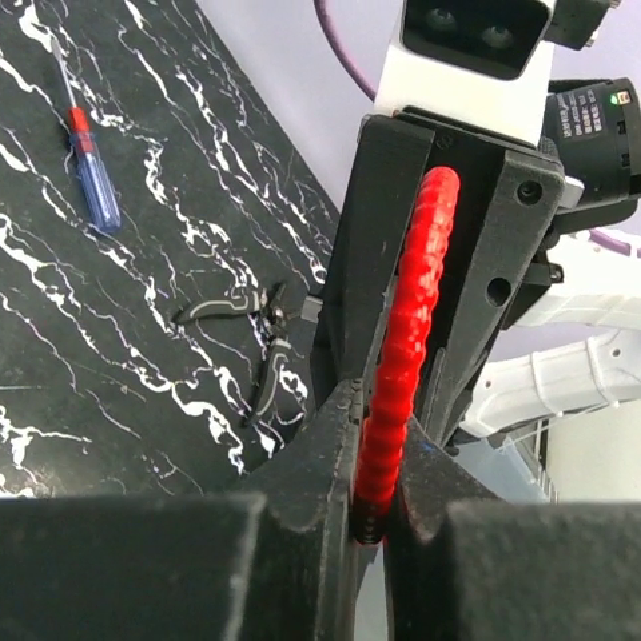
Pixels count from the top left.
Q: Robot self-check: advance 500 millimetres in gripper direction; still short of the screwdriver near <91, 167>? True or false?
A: False.
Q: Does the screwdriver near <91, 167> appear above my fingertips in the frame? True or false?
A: True.
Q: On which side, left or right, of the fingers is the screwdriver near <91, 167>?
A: I'd say left.
